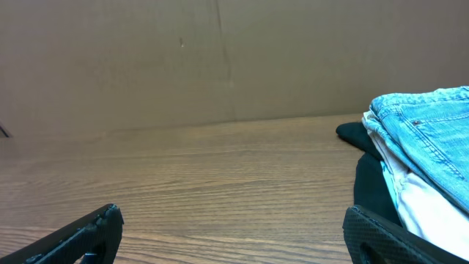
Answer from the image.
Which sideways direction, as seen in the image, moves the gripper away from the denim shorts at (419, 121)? left
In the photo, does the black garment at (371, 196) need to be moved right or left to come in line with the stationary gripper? left
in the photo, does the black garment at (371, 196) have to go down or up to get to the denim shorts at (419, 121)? up
